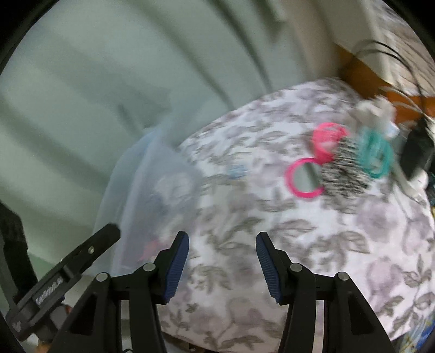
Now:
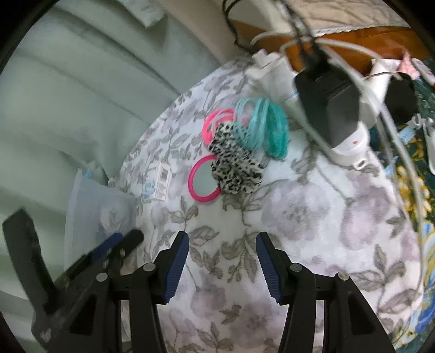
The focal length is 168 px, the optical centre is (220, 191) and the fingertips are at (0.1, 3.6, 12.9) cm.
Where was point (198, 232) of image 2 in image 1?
[294, 223]
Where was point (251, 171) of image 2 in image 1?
[364, 182]
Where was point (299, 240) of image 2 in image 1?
[378, 242]
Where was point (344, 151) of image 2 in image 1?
[413, 186]
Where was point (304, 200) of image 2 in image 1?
[384, 213]
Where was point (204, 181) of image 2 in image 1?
[304, 179]
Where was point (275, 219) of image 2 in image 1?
[364, 223]
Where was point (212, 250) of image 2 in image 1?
[306, 242]
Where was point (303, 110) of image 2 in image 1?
[399, 151]
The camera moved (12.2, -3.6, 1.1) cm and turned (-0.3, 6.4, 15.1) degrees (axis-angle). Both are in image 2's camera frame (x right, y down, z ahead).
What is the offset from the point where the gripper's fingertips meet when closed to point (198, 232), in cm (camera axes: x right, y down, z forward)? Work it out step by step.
Same point in image 1: (294, 223)
Lens distortion: too large to triangulate
Estimated depth: about 22.7 cm
Right of the camera: about -3.1 cm
Down from the camera: about 5.7 cm
Offset = (right, down, depth) - fingertips = (-3.1, 5.7, 22.7) - (0.1, 3.6, 12.9) = (-3.2, 2.1, 9.8) cm
Would the fingertips close on that exact spot? no
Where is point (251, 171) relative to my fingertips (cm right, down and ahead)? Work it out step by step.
Same point in image 1: (364, 182)
Lens distortion: too large to triangulate
Estimated depth: about 15.6 cm
Right of the camera = (x - centre x) * depth / focal length = (251 - 220) * 15.6 / 168 = 2.9 cm
Down from the camera = (y - centre y) * depth / focal length = (171 - 191) * 15.6 / 168 = -1.9 cm
Offset = (right, down, depth) - fingertips = (2.9, -1.9, 15.6) - (0.1, 3.6, 12.9) = (2.8, -5.5, 2.7) cm
Would the fingertips close on that exact spot? no
